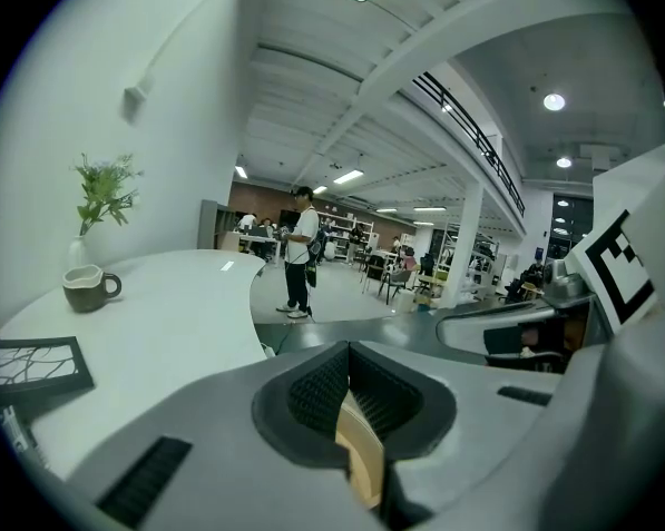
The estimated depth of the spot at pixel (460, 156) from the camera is 178.8cm.
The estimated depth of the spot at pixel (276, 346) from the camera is 121.3cm.
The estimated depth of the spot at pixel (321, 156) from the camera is 302.6cm.
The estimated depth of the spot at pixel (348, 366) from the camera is 9.8cm.
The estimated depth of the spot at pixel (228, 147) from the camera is 137.6cm.
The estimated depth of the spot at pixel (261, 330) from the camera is 139.9cm.
